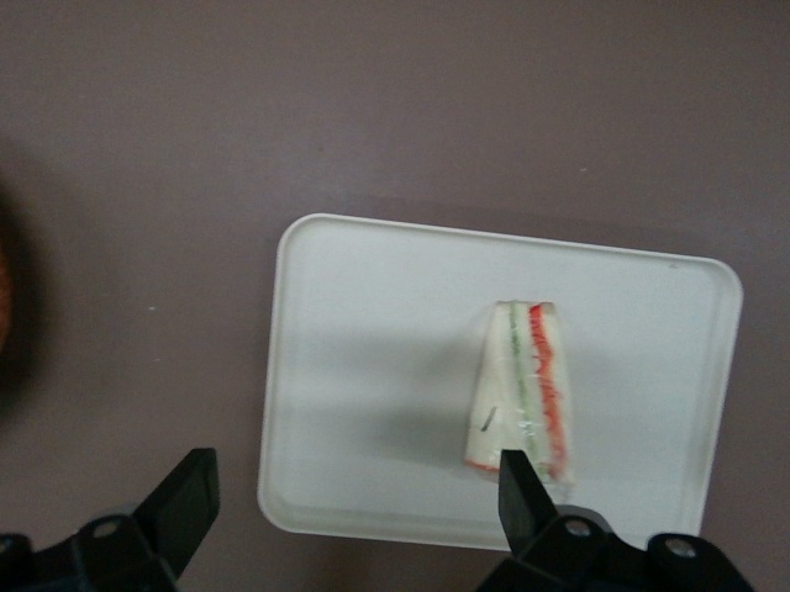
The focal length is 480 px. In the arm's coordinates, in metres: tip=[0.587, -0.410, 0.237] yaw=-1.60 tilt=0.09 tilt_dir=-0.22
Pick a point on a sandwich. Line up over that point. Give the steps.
Sandwich: at (525, 389)
Spot straight below the gripper: (377, 344)
Offset right in the picture ≈ 0.118 m
Offset up in the picture ≈ -0.035 m
Picture right, in the arm's axes = (cos(yaw), sin(yaw)) = (cos(-1.60), sin(-1.60)) = (-0.029, -1.000)
Picture up, in the arm's axes = (-sin(yaw), cos(yaw)) = (1.000, -0.029)
Move = offset right × picture right + offset up × picture up = 0.118 × (-0.029, -1.000) + (-0.035) × (1.000, -0.029) = (-0.038, -0.117) m
Goal = tip + move = (0.587, -0.410) + (-0.038, -0.117) = (0.549, -0.527) m
Distance to move = √((-0.038)² + (-0.117)²) = 0.123 m
Lined up already (within 0.02 m)? 0.123 ≥ 0.02, so no
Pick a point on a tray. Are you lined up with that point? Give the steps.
Tray: at (372, 310)
Spot straight below the gripper: (377, 344)
Offset right in the picture ≈ -0.004 m
Offset up in the picture ≈ 0.029 m
Picture right, in the arm's axes = (cos(yaw), sin(yaw)) = (cos(-1.60), sin(-1.60)) = (-0.029, -1.000)
Picture up, in the arm's axes = (-sin(yaw), cos(yaw)) = (1.000, -0.029)
Move = offset right × picture right + offset up × picture up = -0.004 × (-0.029, -1.000) + 0.029 × (1.000, -0.029) = (0.029, 0.003) m
Goal = tip + move = (0.587, -0.410) + (0.029, 0.003) = (0.616, -0.407) m
Distance to move = √(0.029² + 0.003²) = 0.029 m
Lined up (within 0.02 m)? 0.029 ≥ 0.02, so no
